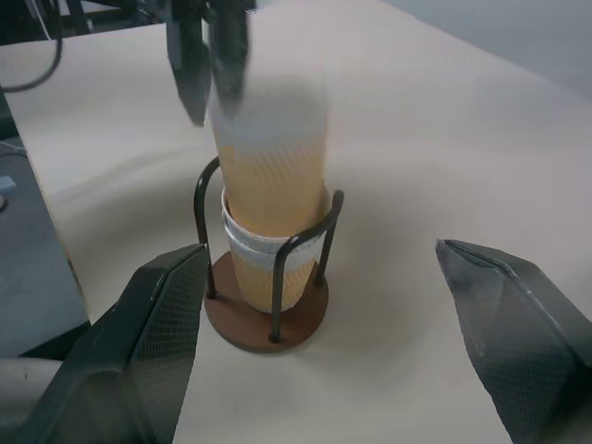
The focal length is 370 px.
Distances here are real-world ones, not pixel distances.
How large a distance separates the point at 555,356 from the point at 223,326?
0.243 metres

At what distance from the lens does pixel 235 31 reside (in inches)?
7.38

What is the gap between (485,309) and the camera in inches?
3.12

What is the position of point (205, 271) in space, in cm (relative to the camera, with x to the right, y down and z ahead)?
(-2.4, 1.3, 10.0)

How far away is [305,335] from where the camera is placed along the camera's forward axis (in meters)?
0.277

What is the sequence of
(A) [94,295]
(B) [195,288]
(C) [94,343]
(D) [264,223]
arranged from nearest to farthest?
(C) [94,343], (B) [195,288], (D) [264,223], (A) [94,295]

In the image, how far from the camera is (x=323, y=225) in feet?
0.648

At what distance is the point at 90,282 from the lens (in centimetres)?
30.2

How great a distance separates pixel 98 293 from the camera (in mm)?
297

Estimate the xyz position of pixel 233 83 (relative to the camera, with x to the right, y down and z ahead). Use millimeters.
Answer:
(-31, -70, 186)

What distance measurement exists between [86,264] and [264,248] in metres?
0.194

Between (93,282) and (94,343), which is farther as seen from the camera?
(93,282)

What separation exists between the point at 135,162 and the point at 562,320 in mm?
416

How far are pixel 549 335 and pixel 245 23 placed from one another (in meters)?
0.190

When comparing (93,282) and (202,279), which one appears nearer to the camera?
(202,279)

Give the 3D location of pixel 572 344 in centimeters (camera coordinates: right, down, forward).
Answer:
(4.4, 2.0, 5.9)

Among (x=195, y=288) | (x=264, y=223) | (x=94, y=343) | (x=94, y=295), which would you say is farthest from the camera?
(x=94, y=295)

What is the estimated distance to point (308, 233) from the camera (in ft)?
0.642

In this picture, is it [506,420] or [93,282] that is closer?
[506,420]

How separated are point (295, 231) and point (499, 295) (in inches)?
5.48

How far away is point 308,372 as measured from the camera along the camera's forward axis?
26.7cm

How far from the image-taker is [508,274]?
7.3 centimetres
